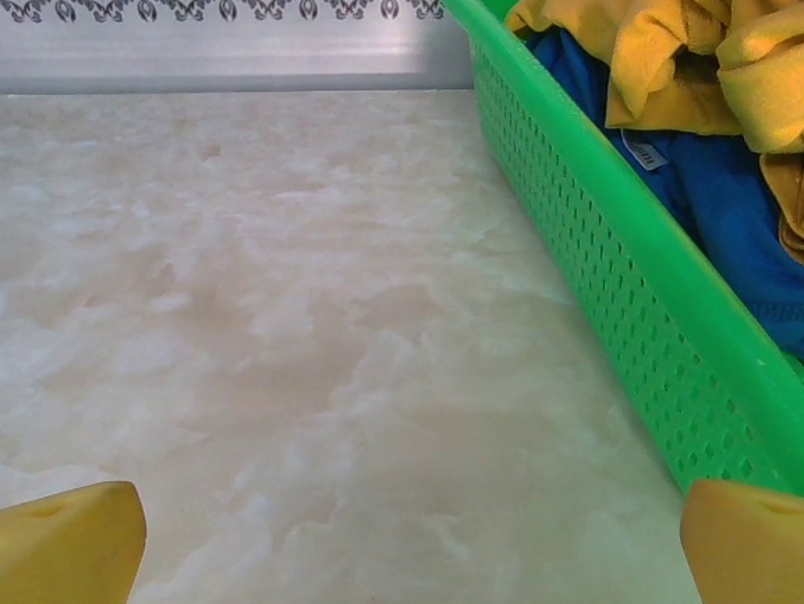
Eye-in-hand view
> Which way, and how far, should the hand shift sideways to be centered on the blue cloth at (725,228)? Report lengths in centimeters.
My estimate is 12.3 cm right.
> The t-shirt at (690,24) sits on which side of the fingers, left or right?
Right, judging by the image.
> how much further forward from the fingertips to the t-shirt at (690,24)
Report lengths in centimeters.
That'd be 14.2 cm.
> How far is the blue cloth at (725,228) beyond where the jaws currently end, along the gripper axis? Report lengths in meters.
It's 0.135 m.
